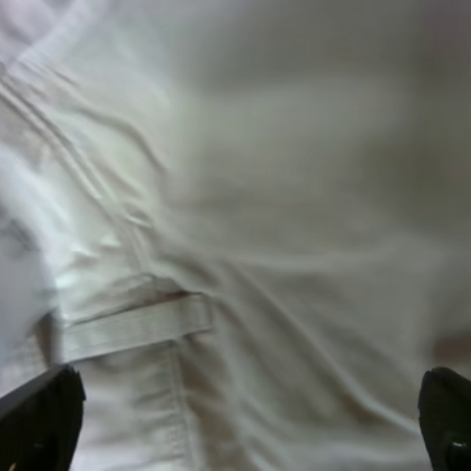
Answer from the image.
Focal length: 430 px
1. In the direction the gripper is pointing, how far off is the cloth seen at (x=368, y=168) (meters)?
Approx. 0.079 meters.
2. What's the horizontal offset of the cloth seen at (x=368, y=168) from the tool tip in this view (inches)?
Right: 1.7 inches.
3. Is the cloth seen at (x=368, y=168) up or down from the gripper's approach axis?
Up.
